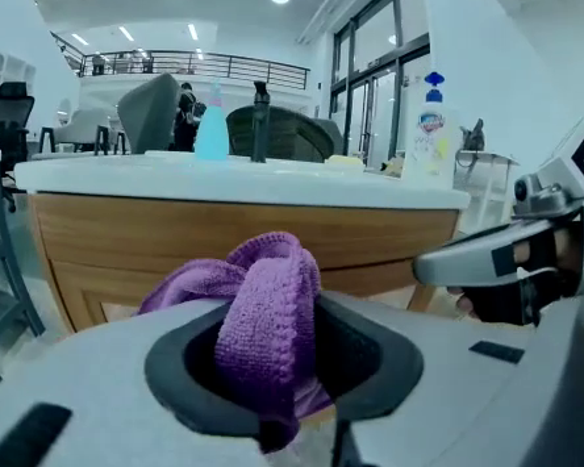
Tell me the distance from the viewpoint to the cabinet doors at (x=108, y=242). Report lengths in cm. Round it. 15 cm.
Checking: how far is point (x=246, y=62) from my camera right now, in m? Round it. 4.34 m.
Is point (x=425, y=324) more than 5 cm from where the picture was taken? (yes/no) Yes.
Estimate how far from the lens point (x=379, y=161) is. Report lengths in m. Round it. 3.50 m.
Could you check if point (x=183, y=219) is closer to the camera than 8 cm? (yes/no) No.
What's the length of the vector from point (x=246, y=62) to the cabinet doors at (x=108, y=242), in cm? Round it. 658 cm.
